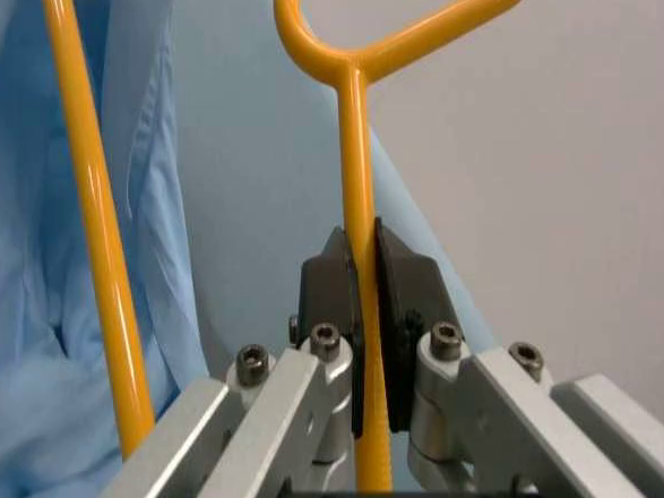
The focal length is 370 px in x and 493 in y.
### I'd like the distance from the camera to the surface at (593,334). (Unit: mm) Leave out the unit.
597

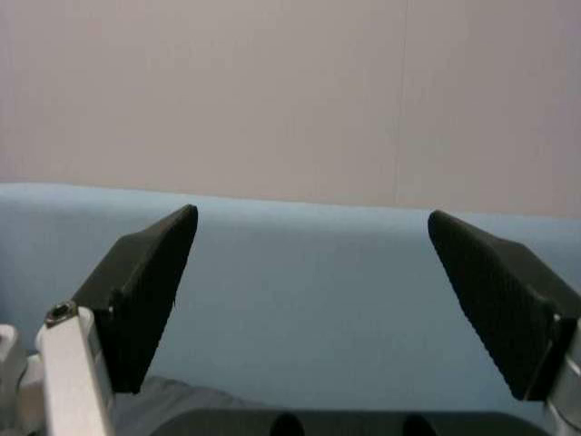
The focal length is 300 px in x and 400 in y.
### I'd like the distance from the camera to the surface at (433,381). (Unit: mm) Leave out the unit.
675

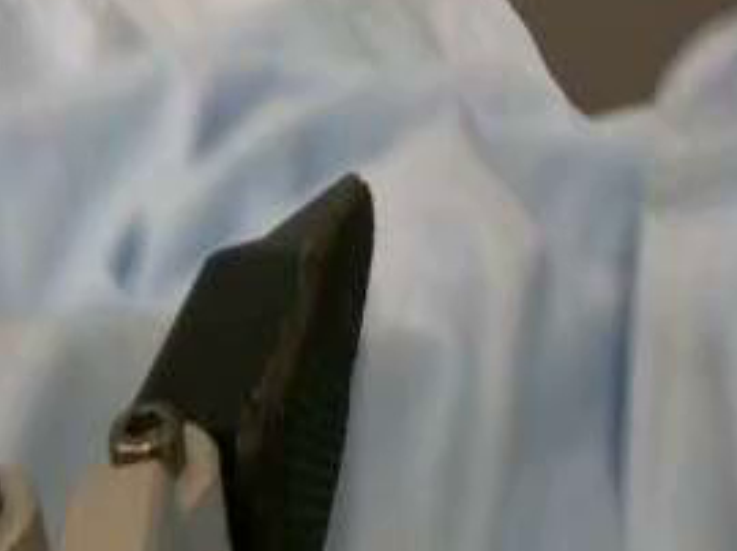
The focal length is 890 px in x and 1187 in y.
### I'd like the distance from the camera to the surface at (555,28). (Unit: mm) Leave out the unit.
357

